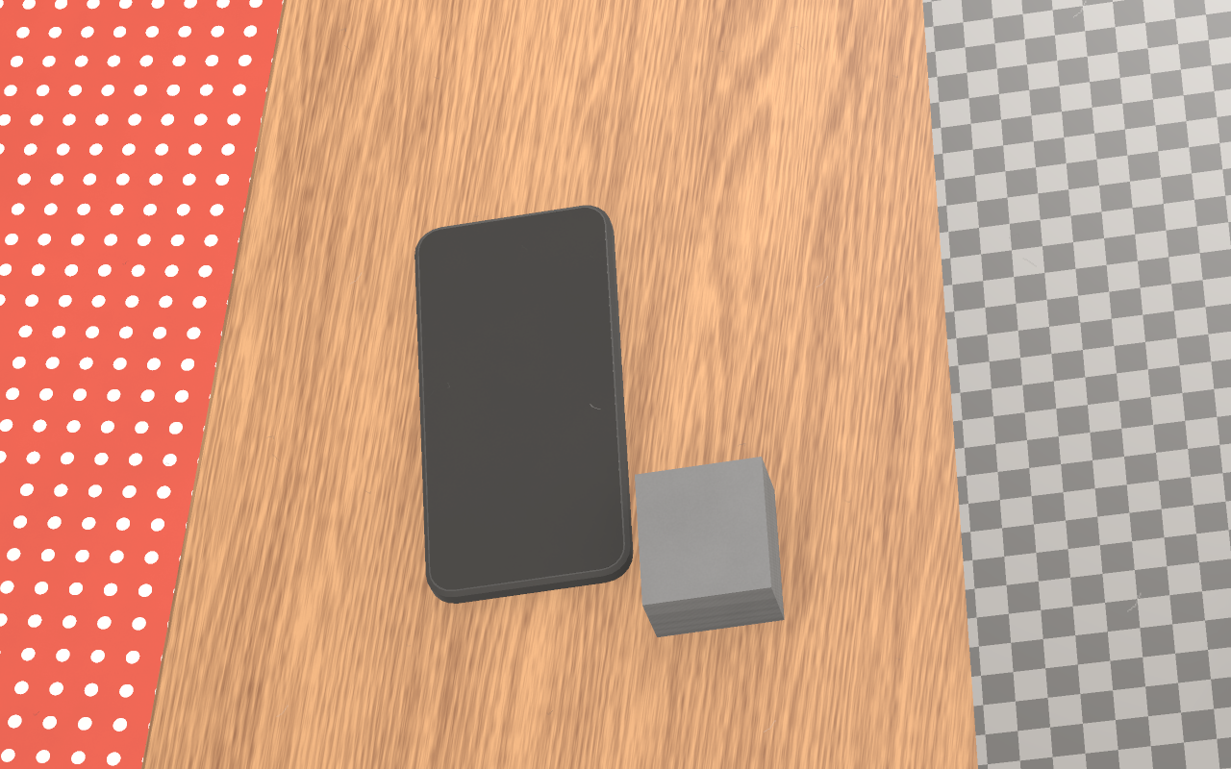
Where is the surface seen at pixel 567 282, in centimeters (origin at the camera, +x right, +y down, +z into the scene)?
(-1.7, -3.6, 164.0)

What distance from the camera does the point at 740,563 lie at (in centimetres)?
155.4

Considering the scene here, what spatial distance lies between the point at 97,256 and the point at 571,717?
3.062ft

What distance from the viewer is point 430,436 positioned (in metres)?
1.62

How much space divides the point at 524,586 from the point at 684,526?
0.203 ft

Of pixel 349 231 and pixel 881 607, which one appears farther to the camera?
pixel 349 231

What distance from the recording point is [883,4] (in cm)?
167.8

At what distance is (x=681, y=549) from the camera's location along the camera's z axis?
156.1 cm

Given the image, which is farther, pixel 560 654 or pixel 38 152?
pixel 38 152

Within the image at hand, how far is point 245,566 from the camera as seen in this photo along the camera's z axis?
162.1 cm

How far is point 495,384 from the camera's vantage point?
162.6 cm

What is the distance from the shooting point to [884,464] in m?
1.59

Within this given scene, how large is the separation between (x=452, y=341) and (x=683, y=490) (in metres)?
0.12

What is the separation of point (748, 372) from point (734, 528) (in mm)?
77

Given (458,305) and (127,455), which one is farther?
(127,455)

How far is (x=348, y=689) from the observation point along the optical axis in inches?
62.59

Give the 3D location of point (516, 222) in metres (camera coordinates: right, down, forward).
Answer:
(-0.035, -0.057, 1.656)
